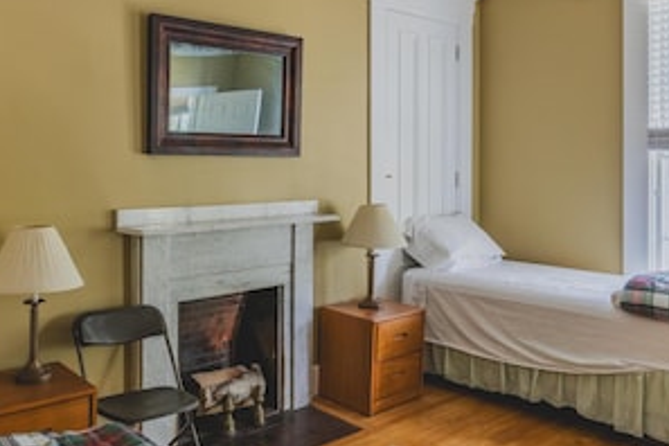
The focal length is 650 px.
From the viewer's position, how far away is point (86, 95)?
2.74 metres

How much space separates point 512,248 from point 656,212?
38.6 inches

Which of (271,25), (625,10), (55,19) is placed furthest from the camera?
(625,10)

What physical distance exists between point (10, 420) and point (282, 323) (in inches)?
66.0

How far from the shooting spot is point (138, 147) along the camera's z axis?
294 cm

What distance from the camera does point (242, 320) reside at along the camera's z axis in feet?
12.2

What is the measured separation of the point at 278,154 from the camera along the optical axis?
3.56 metres

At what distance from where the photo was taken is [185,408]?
2675 mm

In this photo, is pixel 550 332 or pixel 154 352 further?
pixel 550 332

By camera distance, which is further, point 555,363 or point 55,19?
point 555,363

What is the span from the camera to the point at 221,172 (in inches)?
131

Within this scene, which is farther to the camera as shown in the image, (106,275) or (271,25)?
(271,25)

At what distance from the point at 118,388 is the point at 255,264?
3.01 ft

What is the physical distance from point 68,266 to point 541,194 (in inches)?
134

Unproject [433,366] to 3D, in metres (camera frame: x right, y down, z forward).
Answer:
(0.59, 0.88, 4.28)

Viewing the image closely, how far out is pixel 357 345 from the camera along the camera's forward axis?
146 inches

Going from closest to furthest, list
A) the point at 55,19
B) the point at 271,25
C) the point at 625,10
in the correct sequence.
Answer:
the point at 55,19 → the point at 271,25 → the point at 625,10

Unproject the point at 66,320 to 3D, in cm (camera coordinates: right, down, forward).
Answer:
(-117, 42, 274)

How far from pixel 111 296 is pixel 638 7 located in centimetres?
355

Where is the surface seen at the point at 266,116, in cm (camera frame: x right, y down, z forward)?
(-38, -59, 349)

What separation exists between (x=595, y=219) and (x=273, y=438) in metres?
2.53

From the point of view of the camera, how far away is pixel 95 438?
154 cm

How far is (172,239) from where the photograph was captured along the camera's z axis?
303cm
